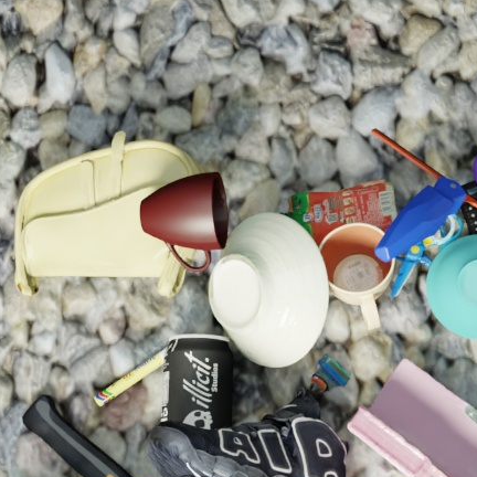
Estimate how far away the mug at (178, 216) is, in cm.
113.8
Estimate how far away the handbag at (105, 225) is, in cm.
121.3
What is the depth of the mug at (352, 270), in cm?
114.8
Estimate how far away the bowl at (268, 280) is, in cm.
113.4
